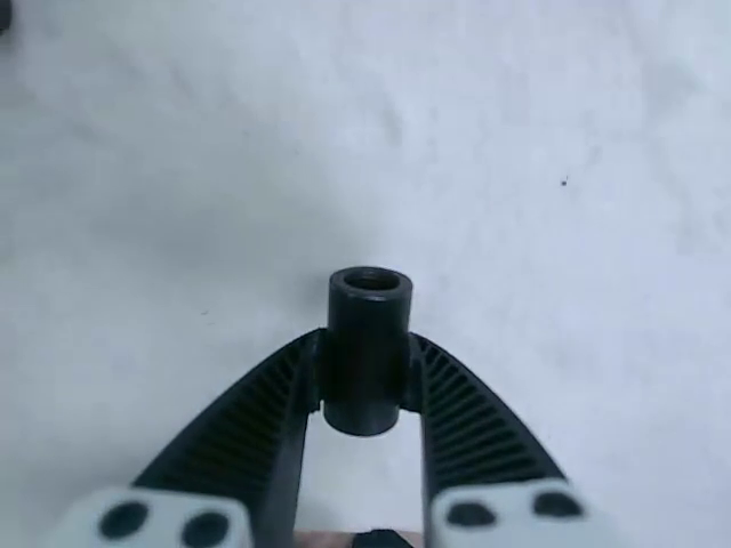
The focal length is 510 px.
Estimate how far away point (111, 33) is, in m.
0.115
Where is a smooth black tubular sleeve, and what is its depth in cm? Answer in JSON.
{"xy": [370, 304], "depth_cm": 11.0}
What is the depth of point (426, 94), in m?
0.118
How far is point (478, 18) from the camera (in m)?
0.110
